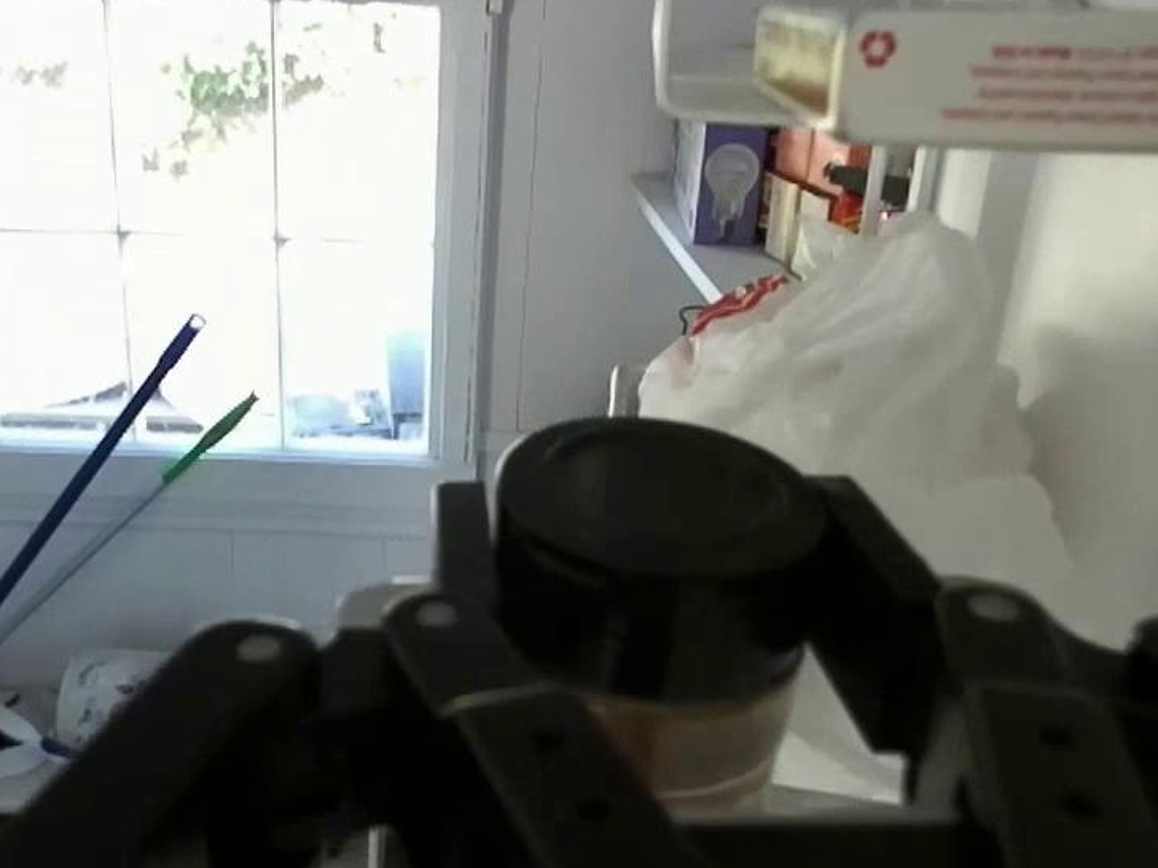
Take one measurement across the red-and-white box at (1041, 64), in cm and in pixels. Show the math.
Actual size ≈ 1.9 cm
Edges: (1040, 149), (1043, 6)
Size in the image = √((1043 − 1040)² + (149 − 6)²) = 143 px
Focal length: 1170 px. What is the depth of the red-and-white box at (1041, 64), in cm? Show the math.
Distance = focal length × actual size / size in the image = 1170 × 1.9 / 143 = 15.5 cm
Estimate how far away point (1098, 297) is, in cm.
29.8
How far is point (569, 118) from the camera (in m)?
1.54
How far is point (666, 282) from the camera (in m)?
1.61
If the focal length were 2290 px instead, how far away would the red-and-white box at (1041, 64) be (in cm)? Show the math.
Distance = focal length × actual size / size in the image = 2290 × 1.9 / 143 = 30.4 cm
